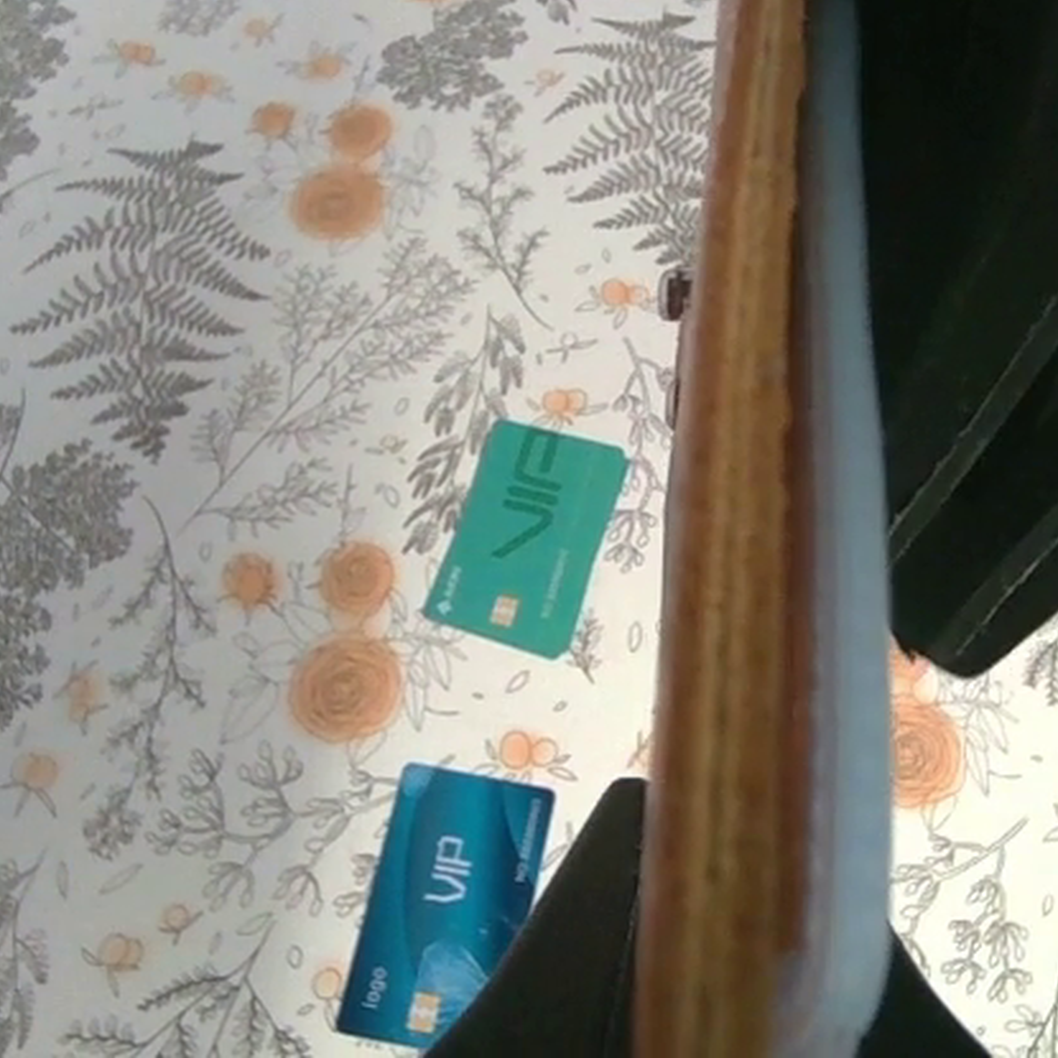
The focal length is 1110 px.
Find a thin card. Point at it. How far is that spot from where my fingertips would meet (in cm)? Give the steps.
Where the fingertips would meet: at (711, 842), depth ≈ 9.5 cm
Thin card: at (508, 592), depth ≈ 41.3 cm
Ahead = object depth − fingertip depth = 41.3 − 9.5 = 31.8 cm
Right of the fingertips ≈ -7.0 cm
Down from the fingertips ≈ 2.1 cm
Total distance = √(ahead² + right² + down²) = √(31.8² + (-7.0)² + 2.1²) = 32.6 cm
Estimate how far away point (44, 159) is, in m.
0.483
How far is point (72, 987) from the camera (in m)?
0.348
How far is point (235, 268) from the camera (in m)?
0.465
